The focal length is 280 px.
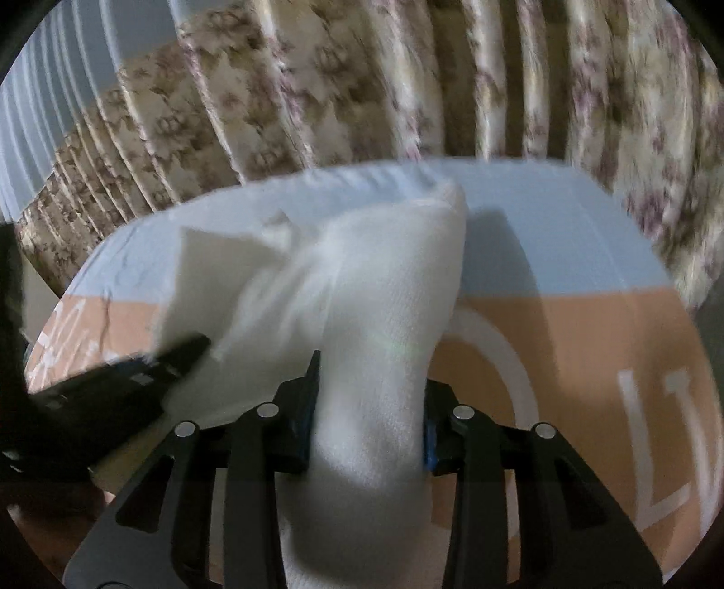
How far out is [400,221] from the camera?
15.3cm

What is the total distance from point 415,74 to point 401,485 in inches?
19.49

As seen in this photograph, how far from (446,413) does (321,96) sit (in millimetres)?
521

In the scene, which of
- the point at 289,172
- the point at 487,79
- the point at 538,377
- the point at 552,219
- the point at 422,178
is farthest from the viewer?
the point at 289,172

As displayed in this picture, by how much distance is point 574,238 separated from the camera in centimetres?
19.2

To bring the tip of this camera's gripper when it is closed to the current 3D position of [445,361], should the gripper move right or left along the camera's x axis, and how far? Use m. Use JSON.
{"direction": "right", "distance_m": 0.046}

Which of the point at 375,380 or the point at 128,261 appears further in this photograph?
the point at 128,261

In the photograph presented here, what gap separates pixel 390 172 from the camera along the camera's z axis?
0.316 metres

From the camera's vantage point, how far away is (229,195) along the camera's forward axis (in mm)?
390

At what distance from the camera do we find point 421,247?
0.131 meters

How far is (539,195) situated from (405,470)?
0.285 m

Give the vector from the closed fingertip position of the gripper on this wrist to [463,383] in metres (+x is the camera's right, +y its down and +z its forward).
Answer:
(0.054, 0.015, 0.011)

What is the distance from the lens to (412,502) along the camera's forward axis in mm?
68

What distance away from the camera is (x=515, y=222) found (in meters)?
0.218

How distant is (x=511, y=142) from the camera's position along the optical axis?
405mm

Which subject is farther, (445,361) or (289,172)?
(289,172)

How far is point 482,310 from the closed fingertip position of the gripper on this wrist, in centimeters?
8.9

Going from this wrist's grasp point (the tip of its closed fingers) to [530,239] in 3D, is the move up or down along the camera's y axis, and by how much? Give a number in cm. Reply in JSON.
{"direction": "up", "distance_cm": 7.8}

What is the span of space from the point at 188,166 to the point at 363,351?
2.475 ft

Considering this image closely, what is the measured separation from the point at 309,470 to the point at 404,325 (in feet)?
0.200

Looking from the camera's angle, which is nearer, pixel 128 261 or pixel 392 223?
pixel 392 223

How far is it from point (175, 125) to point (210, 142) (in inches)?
4.70

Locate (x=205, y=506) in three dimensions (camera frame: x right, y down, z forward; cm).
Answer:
(-4.0, 5.6, 4.7)

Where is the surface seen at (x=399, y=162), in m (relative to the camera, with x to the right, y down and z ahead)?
(0.048, -0.164, 0.334)

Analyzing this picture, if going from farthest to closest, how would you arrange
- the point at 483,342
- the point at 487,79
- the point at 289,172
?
the point at 289,172 → the point at 487,79 → the point at 483,342

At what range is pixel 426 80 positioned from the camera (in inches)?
13.89

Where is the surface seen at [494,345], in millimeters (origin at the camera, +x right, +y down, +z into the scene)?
(78, 33, 151)
